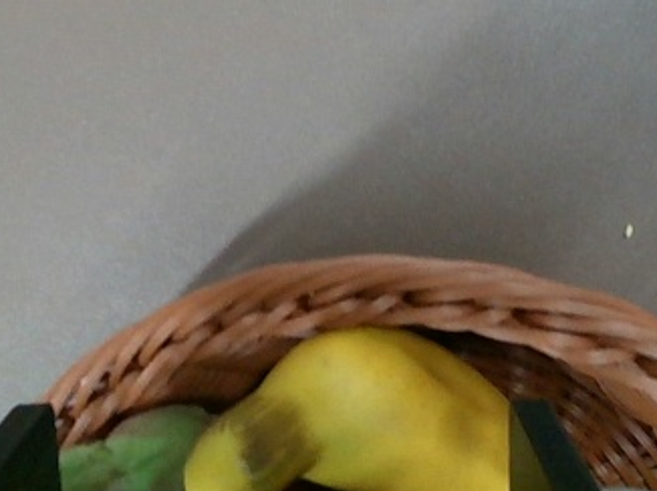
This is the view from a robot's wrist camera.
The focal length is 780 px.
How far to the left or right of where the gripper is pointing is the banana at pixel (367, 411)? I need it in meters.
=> right by 0.018
